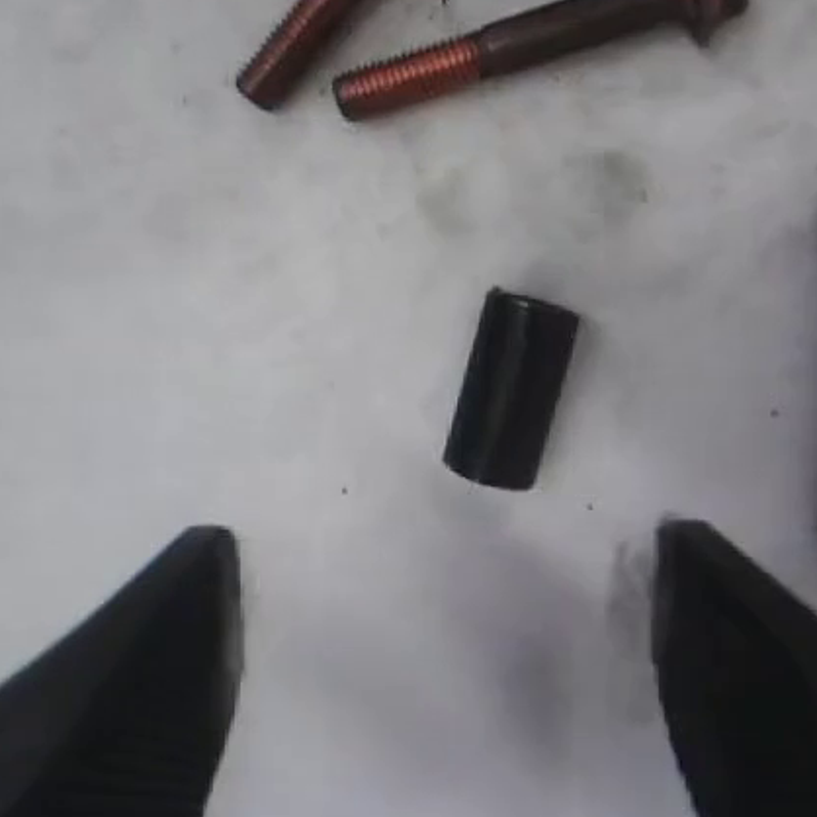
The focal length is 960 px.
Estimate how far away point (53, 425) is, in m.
0.191
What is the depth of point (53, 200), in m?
0.188
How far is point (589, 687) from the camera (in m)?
0.190
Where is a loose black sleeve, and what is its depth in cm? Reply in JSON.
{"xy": [509, 387], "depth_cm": 17.1}
